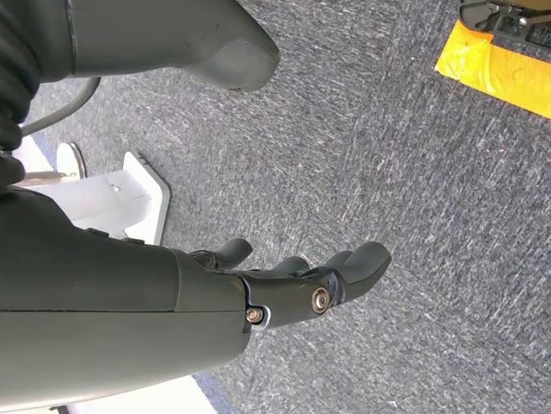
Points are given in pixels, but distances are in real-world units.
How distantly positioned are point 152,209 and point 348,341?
0.772 meters

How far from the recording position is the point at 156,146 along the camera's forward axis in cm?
125.0

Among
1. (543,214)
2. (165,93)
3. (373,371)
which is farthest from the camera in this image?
(165,93)

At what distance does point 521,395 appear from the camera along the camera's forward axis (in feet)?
1.903

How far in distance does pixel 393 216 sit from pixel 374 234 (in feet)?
0.182

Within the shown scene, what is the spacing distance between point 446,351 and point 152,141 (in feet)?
3.456

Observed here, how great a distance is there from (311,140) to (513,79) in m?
0.383

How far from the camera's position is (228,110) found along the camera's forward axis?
38.08 inches

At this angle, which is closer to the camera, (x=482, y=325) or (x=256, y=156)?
(x=482, y=325)

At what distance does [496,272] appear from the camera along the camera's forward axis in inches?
22.69

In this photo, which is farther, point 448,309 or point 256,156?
point 256,156

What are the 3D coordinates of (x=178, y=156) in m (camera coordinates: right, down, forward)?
(-0.300, -0.157, 1.165)

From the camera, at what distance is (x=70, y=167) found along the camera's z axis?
1.826 m

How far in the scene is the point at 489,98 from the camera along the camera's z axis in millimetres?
545

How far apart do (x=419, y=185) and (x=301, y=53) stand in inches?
14.53

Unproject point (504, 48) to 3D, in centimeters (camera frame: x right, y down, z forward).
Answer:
(32.9, -22.6, 52.0)

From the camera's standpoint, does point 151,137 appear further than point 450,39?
Yes

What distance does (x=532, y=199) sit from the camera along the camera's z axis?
52.6 centimetres

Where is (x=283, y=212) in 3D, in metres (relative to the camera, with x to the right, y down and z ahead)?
(0.021, 0.013, 0.887)

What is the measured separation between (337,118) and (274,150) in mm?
191

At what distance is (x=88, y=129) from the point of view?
162.7 centimetres

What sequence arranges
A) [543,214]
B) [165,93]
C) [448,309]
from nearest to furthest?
[543,214] < [448,309] < [165,93]

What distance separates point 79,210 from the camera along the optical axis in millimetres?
1135
